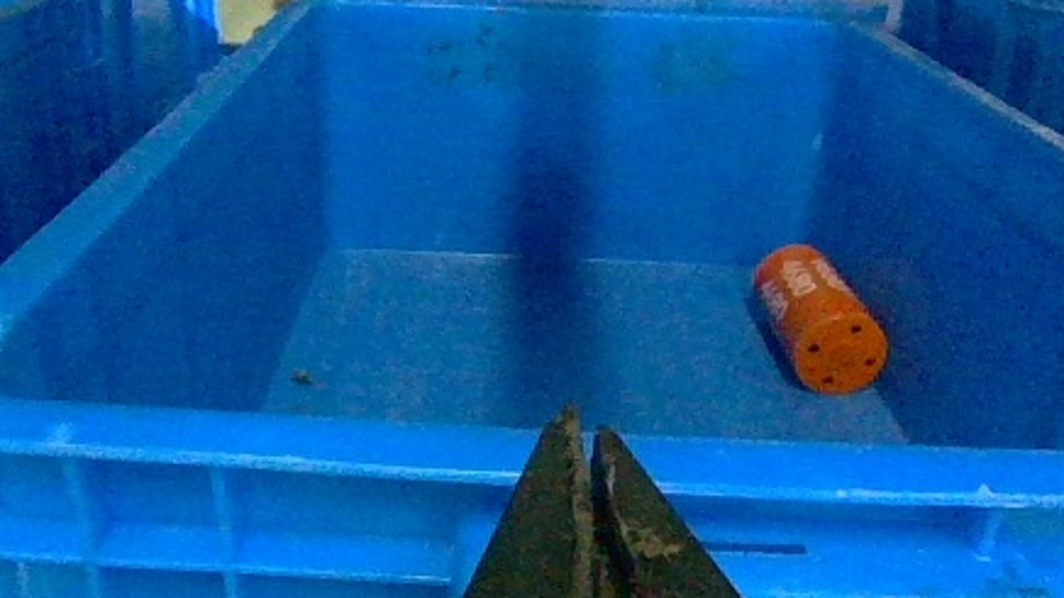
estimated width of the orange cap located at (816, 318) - 0.045 m
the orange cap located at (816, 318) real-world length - 0.086 m
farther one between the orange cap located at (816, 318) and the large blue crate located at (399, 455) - the orange cap
